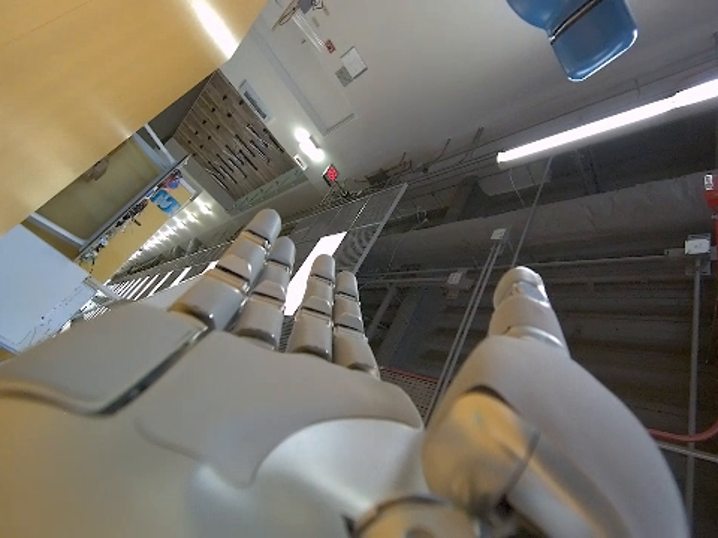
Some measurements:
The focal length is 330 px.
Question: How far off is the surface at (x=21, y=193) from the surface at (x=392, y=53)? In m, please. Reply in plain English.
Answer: roughly 4.77 meters

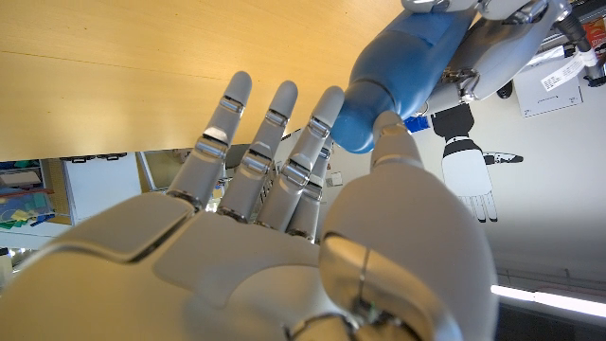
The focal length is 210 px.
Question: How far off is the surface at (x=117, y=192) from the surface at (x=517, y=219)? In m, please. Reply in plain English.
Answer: roughly 7.69 meters

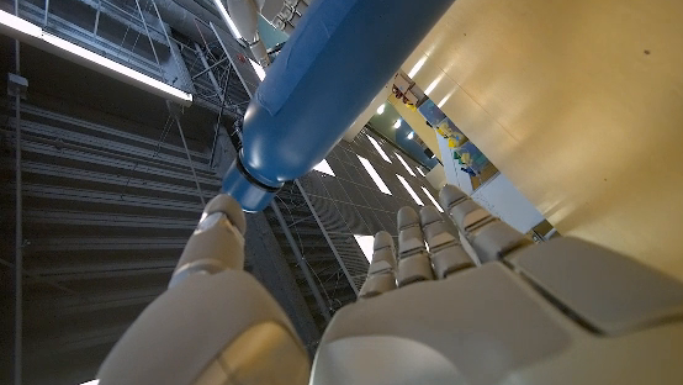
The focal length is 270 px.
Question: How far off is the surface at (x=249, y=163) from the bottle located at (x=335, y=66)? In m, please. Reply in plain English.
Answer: roughly 0.10 meters

